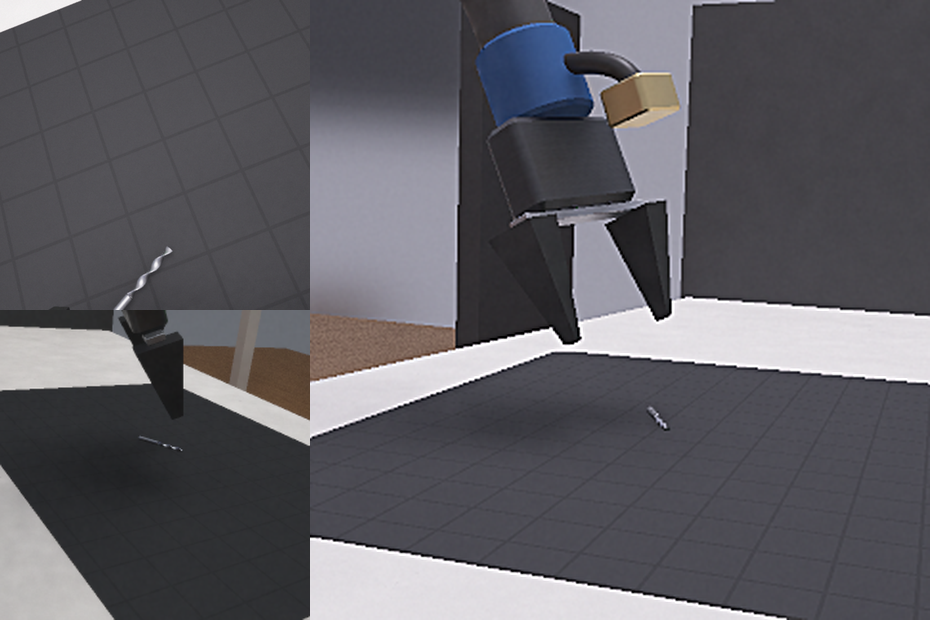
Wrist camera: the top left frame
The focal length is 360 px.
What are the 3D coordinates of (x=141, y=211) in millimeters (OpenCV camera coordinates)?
(-7, 30, 194)

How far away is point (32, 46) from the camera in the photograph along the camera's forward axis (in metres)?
0.237

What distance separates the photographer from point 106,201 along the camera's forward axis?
7.80 inches

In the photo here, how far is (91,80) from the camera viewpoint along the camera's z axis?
8.77 inches

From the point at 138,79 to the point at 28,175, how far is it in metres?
0.086

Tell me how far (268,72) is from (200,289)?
4.96 inches

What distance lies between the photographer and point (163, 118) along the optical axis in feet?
0.685

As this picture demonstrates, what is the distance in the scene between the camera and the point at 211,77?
0.212 meters

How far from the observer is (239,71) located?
0.211 m

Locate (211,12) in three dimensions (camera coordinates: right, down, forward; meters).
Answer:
(0.035, -0.089, 0.226)

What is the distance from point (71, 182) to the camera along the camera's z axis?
204 millimetres

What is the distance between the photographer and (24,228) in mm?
200

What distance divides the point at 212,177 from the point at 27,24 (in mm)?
161

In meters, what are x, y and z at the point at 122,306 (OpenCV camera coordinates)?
(-0.016, 0.074, 0.176)

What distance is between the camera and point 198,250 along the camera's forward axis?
18.4 centimetres
